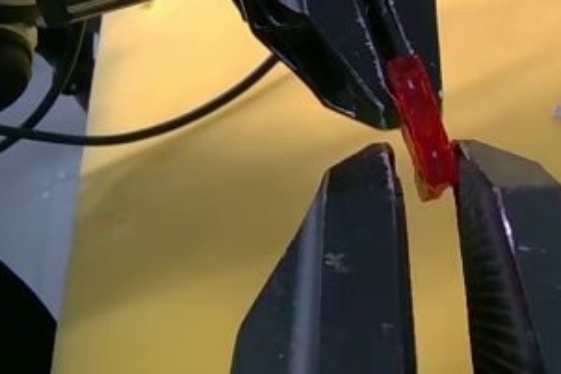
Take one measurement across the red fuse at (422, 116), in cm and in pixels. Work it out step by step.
Actual span ≈ 1.9 cm
Opposite edges: (405, 56), (443, 190)
Apparent span = sqrt((443 - 405)^2 + (190 - 56)^2) = 139 px
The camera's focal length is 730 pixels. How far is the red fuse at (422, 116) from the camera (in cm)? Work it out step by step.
Distance = focal length * actual span / apparent span = 730 * 1.9 / 139 = 10.0 cm
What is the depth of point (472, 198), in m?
0.085
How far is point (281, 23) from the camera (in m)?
0.128
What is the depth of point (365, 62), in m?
0.109
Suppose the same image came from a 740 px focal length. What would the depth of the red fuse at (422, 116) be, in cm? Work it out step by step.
Distance = focal length * actual span / apparent span = 740 * 1.9 / 139 = 10.1 cm
